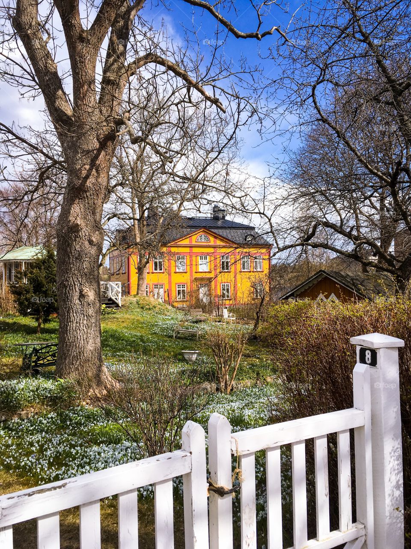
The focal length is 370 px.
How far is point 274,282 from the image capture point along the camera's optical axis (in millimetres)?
10477

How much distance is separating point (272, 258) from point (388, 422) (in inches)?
262

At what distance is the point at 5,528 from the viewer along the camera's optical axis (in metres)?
1.28

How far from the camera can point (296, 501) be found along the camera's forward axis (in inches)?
76.5

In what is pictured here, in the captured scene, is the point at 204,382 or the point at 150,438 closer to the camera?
the point at 150,438

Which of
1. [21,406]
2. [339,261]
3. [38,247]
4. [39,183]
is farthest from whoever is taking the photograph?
[38,247]

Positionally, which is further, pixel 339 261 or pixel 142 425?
pixel 339 261

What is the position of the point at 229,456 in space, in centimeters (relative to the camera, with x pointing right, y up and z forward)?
(11, -81, 168)

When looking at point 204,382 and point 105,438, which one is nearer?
point 105,438

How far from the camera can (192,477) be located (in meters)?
1.61

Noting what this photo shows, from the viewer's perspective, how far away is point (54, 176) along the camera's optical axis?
1084 cm

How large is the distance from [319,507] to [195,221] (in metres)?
37.3

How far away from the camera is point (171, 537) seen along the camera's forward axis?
1610mm

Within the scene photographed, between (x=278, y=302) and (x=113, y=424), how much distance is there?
915 cm

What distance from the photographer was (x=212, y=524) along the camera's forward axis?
1.70m

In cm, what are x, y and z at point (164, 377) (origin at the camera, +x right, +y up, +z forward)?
(-53, -133, 484)

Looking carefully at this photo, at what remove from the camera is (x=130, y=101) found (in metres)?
5.32

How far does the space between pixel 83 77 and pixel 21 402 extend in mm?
6377

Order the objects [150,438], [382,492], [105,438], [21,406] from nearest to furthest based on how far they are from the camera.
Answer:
1. [382,492]
2. [150,438]
3. [105,438]
4. [21,406]

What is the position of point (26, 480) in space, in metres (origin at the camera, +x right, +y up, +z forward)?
(-2.09, -2.41, 4.39)

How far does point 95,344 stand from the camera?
770 centimetres

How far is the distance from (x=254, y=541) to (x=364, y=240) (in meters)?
8.90

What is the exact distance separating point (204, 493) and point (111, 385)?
5527 mm
